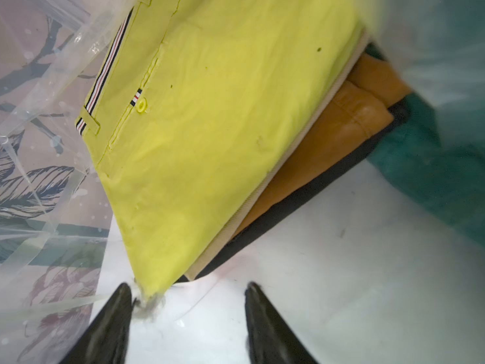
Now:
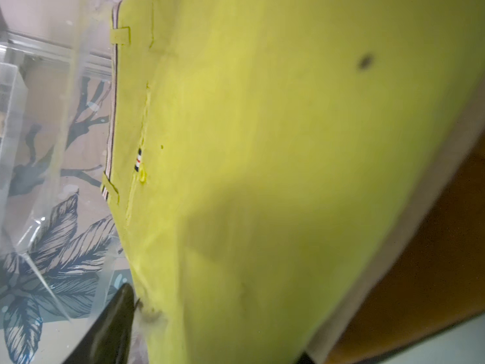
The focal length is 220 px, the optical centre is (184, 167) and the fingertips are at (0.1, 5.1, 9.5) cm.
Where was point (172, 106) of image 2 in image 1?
[190, 59]
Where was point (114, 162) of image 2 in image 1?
[101, 98]
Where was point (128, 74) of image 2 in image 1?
[141, 28]
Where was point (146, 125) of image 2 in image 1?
[153, 70]
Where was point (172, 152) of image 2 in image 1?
[183, 90]
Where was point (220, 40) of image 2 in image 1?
[252, 27]
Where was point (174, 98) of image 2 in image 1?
[193, 54]
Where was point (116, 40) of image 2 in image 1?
out of view
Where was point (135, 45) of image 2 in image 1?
[153, 7]
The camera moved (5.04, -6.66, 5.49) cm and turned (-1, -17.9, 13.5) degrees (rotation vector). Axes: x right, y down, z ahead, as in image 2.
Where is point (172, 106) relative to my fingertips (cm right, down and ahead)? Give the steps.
Same point in image 1: (190, 59)
Lens distortion: small, but non-square pixels can throw off triangulation
Depth by eye ≈ 13.6 cm
Right of the camera ≈ -0.7 cm
Down from the camera ≈ -3.6 cm
From the fingertips = (right, down, depth) − fingertips = (-0.7, -3.6, 13.6) − (0.1, 5.1, 9.5) = (-0.8, -8.7, 4.1) cm
Between the fingers? no
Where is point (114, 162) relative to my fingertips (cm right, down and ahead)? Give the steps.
Same point in image 1: (101, 98)
Lens distortion: small, but non-square pixels can throw off triangulation
Depth by eye ≈ 24.5 cm
Right of the camera = (x − centre x) × depth / focal length = (114 − 184) × 24.5 / 220 = -7.8 cm
Down from the camera = (y − centre y) × depth / focal length = (162 − 167) × 24.5 / 220 = -0.6 cm
From the fingertips = (right, down, depth) − fingertips = (-7.8, -0.6, 24.5) − (0.1, 5.1, 9.5) = (-7.9, -5.7, 15.0) cm
Between the fingers? no
